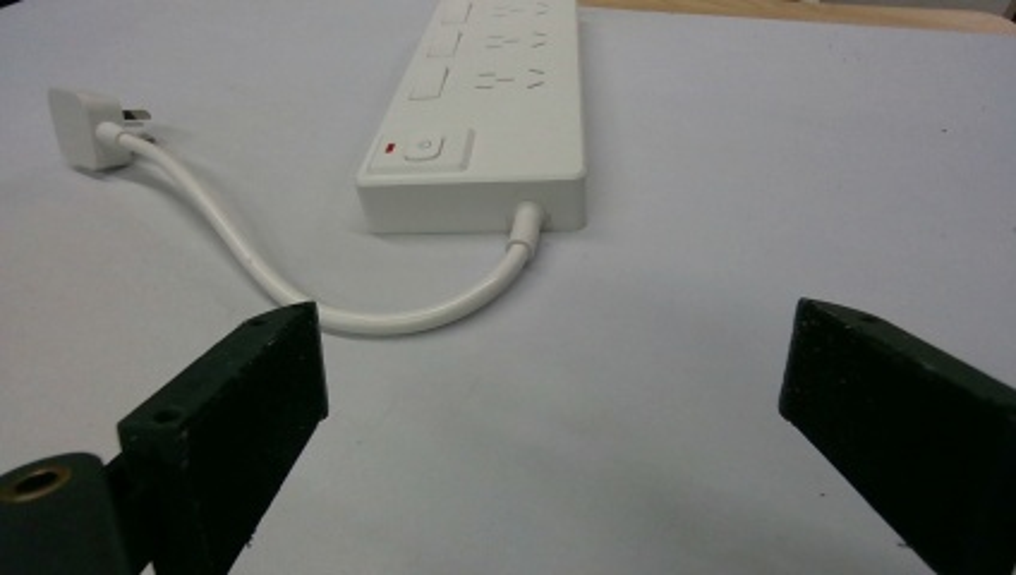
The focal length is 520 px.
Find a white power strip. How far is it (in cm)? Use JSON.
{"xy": [478, 149], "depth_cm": 19.9}
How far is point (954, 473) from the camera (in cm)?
6.5
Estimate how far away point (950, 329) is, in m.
0.15
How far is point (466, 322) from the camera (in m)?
0.17
